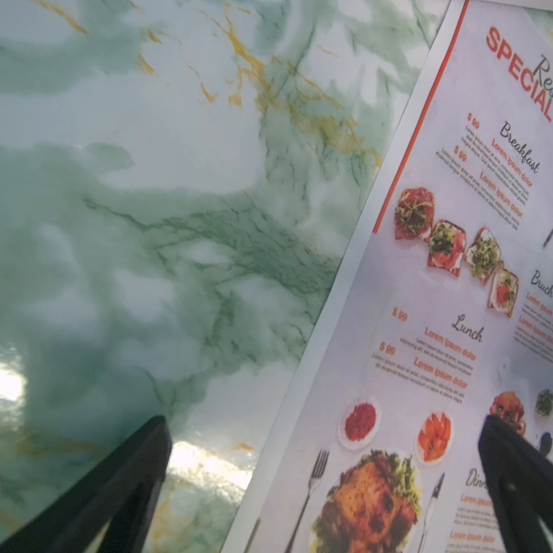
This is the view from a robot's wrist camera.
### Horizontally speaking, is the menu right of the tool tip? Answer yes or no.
yes

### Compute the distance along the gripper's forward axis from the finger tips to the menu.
6.9 cm more.

